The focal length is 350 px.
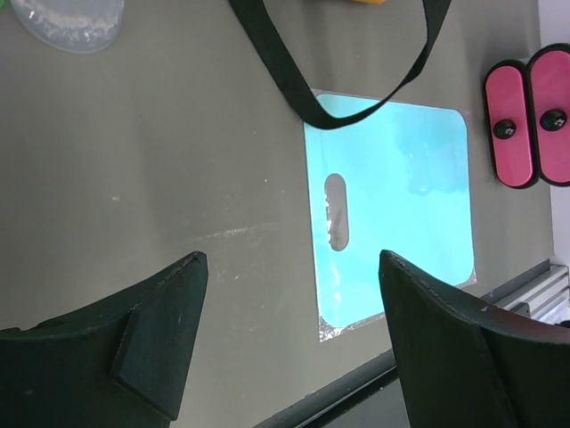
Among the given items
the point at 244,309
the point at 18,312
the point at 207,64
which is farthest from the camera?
the point at 244,309

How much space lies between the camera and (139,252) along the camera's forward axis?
0.268 m

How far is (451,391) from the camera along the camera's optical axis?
8.0cm

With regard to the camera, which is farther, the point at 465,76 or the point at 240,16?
the point at 465,76

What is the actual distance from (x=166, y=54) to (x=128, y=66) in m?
0.032

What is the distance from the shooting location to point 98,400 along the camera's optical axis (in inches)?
2.76

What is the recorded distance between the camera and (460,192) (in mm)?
512

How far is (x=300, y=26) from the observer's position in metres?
0.350

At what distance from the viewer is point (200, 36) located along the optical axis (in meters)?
0.293

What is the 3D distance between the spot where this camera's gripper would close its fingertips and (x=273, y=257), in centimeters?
18.8

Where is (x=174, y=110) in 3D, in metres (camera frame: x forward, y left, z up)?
(0.282, 0.094, 0.085)

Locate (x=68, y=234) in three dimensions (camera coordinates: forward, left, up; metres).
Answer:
(0.242, 0.155, -0.014)

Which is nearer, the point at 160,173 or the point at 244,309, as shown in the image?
the point at 160,173

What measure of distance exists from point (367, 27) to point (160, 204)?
0.313m

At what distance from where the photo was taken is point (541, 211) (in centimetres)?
67.2

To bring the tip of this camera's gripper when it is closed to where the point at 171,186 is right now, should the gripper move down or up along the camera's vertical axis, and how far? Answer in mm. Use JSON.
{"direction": "up", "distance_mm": 42}

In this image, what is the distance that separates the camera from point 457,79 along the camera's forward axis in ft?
1.663

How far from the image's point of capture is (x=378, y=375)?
43.3 cm

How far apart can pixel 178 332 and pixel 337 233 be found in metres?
0.280

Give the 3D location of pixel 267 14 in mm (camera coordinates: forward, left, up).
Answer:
(323, 21, 187)

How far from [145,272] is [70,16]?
0.175 metres

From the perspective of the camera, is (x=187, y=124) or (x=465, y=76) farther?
(x=465, y=76)

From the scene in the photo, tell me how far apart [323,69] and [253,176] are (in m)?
0.145

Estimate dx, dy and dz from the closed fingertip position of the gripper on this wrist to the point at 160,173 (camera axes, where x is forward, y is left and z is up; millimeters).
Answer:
(127, 103, 52)

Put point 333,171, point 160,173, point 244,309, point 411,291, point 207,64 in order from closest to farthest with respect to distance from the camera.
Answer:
point 411,291
point 160,173
point 207,64
point 244,309
point 333,171

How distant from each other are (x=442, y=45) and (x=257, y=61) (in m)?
0.309

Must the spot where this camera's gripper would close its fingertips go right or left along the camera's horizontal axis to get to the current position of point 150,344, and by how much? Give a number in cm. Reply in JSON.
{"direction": "left", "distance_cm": 3.8}
